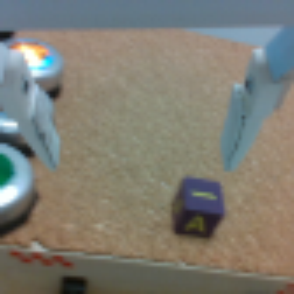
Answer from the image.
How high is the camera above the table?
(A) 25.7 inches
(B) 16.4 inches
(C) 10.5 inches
(C)
